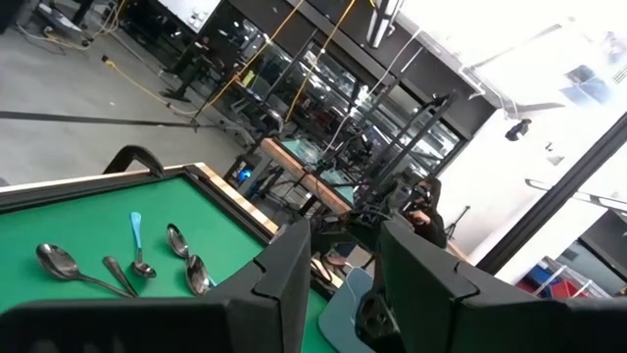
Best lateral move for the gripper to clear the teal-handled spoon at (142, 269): right.
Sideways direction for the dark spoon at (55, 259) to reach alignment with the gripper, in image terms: right.
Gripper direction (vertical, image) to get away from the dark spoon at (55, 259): up.
